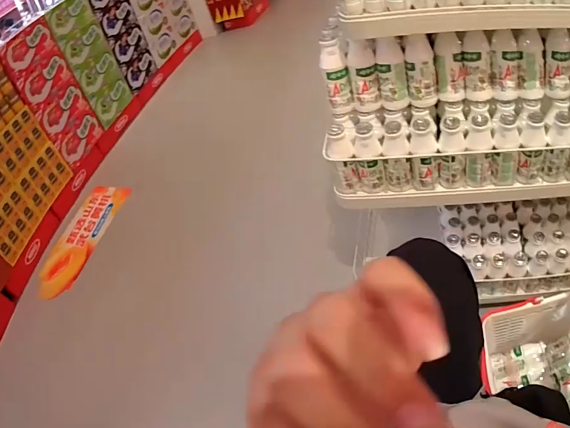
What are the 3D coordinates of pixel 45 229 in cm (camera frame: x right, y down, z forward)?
(-126.9, 12.6, 175.9)

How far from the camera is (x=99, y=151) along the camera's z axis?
2.12 metres

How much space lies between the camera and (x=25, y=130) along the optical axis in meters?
1.61

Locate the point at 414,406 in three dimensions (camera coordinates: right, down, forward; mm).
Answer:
(31, 51, 88)

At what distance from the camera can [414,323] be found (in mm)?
103

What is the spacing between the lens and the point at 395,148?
0.66 meters

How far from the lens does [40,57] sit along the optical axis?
161.6 cm

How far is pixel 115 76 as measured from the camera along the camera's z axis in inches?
84.20

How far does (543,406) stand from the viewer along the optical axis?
417 millimetres

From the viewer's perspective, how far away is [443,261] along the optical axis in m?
0.56

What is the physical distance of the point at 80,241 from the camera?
68.05 inches

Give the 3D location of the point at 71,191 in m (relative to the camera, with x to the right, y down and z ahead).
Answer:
(-1.208, -0.083, 1.932)
